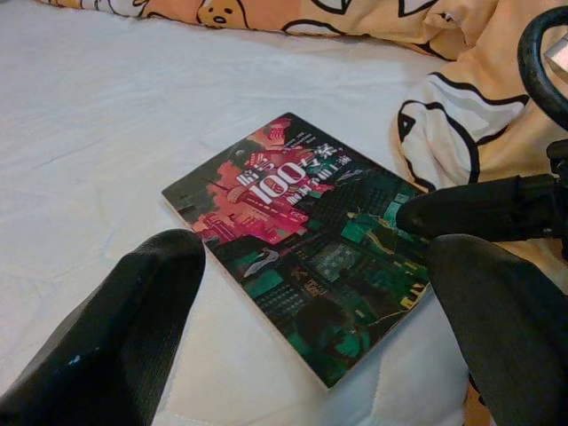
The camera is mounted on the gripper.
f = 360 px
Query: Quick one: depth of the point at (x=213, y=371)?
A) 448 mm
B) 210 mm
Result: B
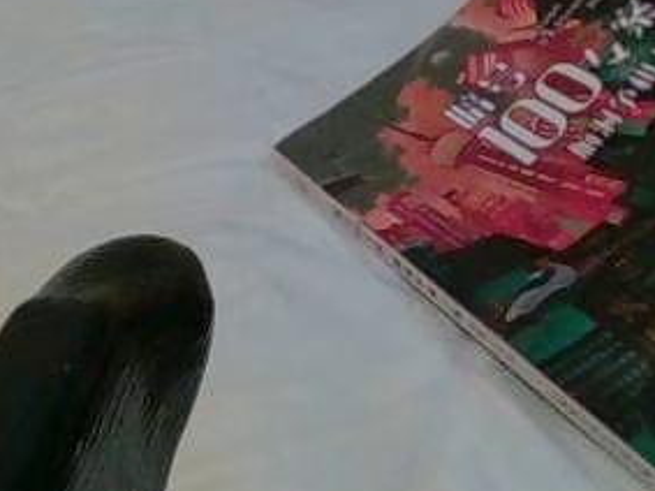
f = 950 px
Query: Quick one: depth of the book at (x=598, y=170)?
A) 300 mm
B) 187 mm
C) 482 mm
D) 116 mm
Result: A
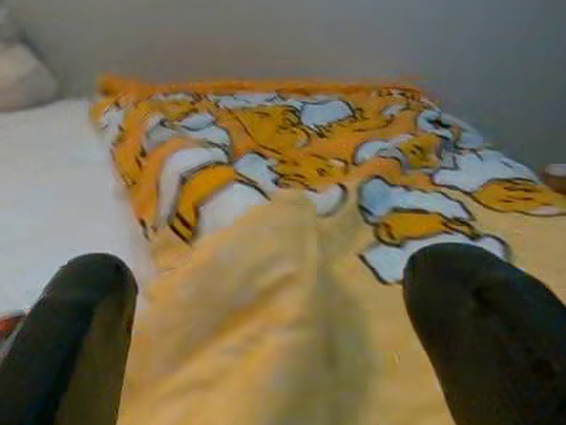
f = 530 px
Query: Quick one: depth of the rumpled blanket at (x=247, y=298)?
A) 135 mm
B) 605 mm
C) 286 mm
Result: C
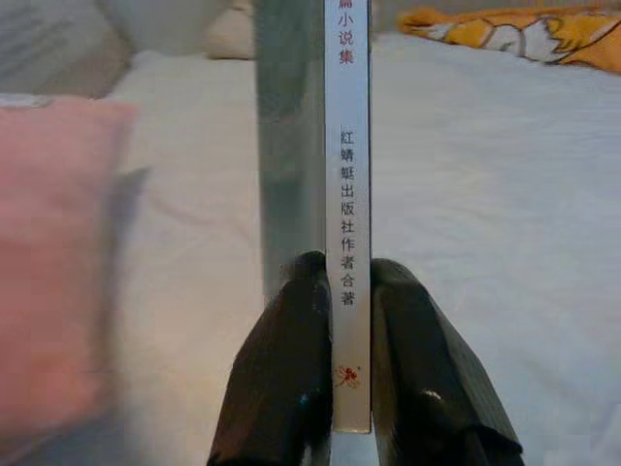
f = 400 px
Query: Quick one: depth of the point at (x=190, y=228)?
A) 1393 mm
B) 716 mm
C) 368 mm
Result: C
